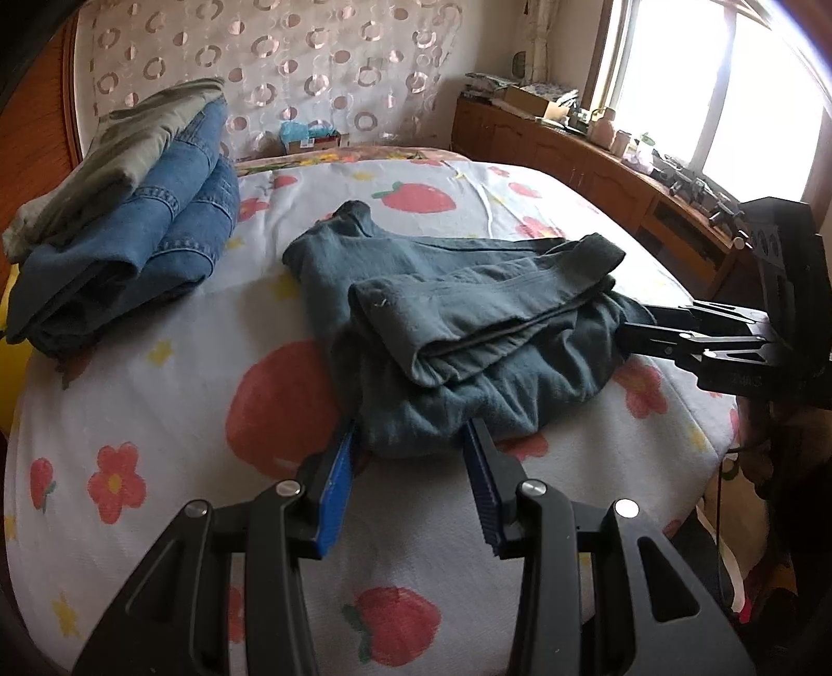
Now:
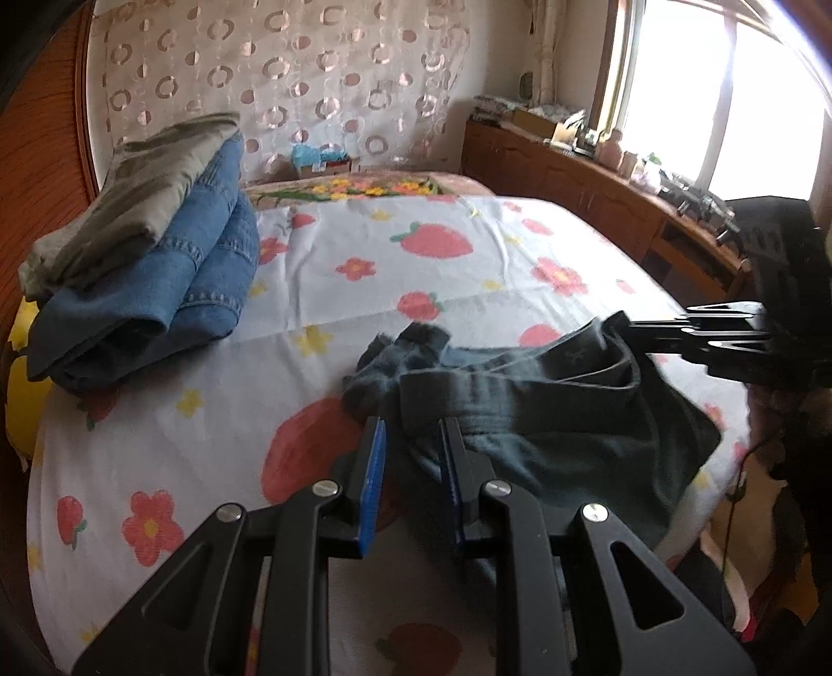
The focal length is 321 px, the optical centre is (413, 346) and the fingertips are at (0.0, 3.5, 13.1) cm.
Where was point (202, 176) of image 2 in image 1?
[182, 132]
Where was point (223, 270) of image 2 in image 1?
[200, 221]
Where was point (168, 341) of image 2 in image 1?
[141, 290]
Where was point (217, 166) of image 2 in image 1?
[199, 125]
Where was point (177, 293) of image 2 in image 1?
[151, 237]
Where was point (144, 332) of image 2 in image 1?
[117, 279]
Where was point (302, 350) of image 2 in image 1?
[276, 296]
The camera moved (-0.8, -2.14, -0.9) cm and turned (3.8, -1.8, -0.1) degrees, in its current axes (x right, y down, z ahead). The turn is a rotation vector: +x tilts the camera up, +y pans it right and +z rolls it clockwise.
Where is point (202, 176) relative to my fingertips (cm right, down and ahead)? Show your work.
Match in image 1: (182, 132)
Lens distortion: too large to triangulate
Estimated depth ≈ 17.8 cm
Right of the camera ≈ -16.1 cm
Down from the camera ≈ -12.9 cm
Offset = (right, down, depth) - fingertips = (-16.1, -12.9, 17.8) - (0.0, 3.5, 13.1) = (-16.1, -16.4, 4.7) cm
Between the fingers? no
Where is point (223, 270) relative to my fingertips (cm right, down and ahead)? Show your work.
Match in image 1: (200, 221)
Lens distortion: too large to triangulate
Estimated depth ≈ 19.2 cm
Right of the camera ≈ -13.3 cm
Down from the camera ≈ -5.3 cm
Offset = (right, down, depth) - fingertips = (-13.3, -5.3, 19.2) - (0.0, 3.5, 13.1) = (-13.3, -8.8, 6.1) cm
Between the fingers? no
